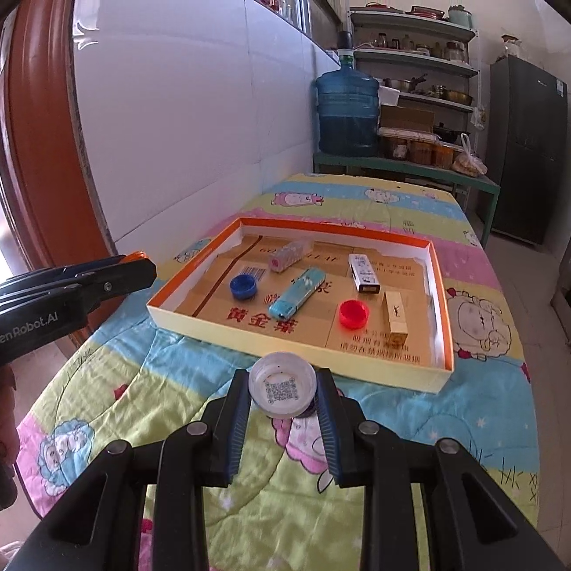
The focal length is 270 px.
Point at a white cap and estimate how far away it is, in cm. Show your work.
Location: (283, 390)
Endpoints: (281, 419), (284, 351)
Apparent span = sqrt((284 - 281)^2 + (419 - 351)^2) = 68 px
Physical span ≈ 3.1 cm
Distance = focal length * physical span / apparent span = 270 * 3.1 / 68 = 12.3 cm
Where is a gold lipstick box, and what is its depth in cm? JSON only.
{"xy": [395, 319], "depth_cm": 24.5}
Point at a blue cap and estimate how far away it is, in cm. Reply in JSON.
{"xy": [243, 287], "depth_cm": 31.0}
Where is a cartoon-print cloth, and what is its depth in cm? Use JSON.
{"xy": [480, 272], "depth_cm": 33.1}
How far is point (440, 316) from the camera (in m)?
0.244
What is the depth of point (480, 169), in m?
0.782
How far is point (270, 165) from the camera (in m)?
0.672
